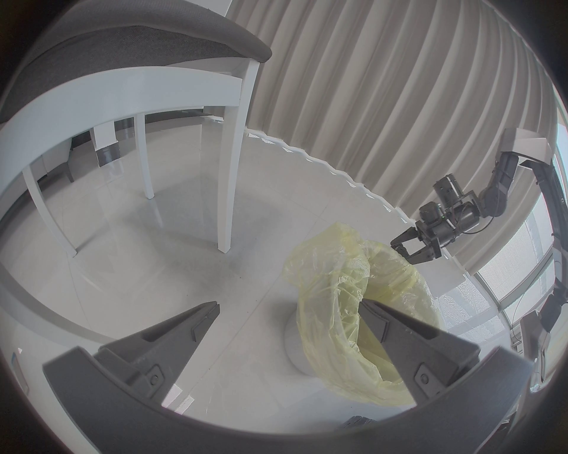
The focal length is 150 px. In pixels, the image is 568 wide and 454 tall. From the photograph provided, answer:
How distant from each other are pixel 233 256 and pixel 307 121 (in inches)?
49.34

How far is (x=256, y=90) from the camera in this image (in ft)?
3.635

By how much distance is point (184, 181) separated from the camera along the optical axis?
0.578 metres

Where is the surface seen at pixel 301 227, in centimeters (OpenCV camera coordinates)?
(6.4, -0.1, 60.1)

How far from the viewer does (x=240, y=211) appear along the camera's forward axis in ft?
1.832

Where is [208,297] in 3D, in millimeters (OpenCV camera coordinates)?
(-183, 166, 325)

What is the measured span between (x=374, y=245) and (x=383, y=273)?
0.067 meters

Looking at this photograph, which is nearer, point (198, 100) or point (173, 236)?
point (198, 100)

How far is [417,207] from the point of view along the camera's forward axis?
1006 millimetres

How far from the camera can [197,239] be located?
42.1 centimetres

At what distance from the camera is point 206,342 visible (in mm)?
254

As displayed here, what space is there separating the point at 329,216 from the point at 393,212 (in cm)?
75.4

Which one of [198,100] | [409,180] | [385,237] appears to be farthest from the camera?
[409,180]

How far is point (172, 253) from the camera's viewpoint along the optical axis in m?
0.363

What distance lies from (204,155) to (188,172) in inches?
8.67

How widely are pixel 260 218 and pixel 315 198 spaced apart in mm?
361

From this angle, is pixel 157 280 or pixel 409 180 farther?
pixel 409 180

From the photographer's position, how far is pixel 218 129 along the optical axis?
1.224 meters

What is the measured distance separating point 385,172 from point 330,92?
0.753 m

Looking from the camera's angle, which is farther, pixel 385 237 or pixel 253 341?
pixel 385 237

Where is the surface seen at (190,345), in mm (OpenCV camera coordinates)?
(-50, 63, 61)

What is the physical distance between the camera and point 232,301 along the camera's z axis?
13.31 inches

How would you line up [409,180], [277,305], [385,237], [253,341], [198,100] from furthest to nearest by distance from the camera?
[409,180] > [385,237] > [277,305] > [253,341] > [198,100]
